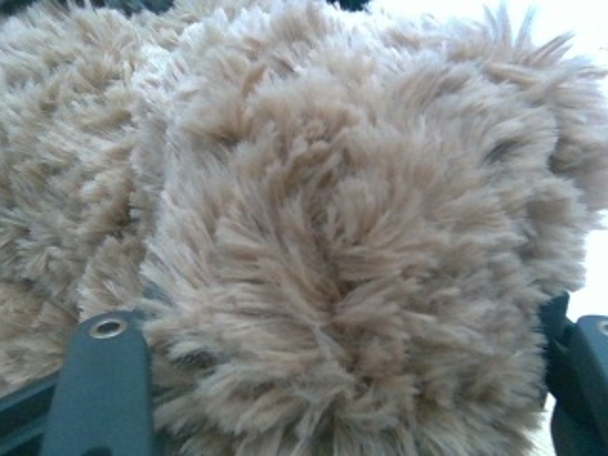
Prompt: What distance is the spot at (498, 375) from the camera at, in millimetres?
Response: About 69 mm.

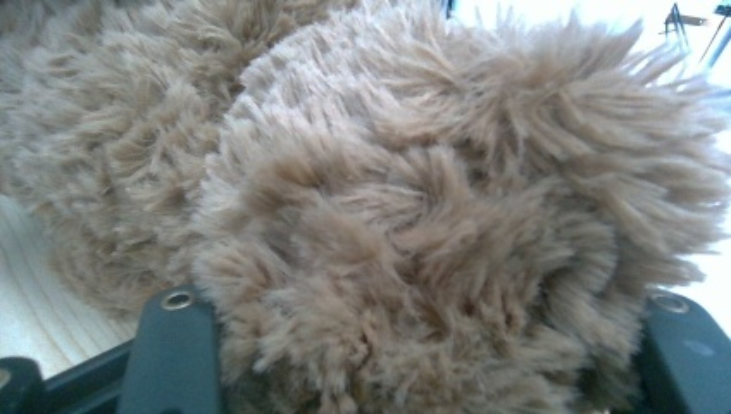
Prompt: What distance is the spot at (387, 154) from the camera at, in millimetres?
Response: About 74 mm.

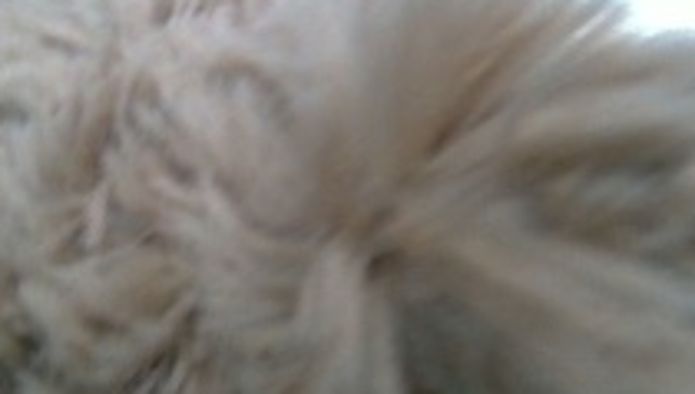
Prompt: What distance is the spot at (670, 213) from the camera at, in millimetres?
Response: About 70 mm.

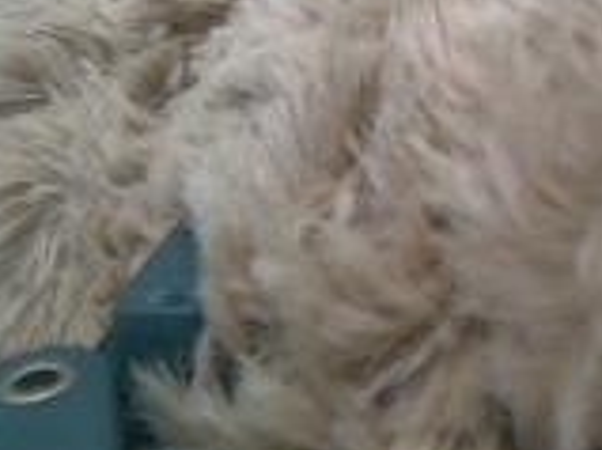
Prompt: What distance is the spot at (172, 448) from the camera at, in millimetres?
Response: About 76 mm.

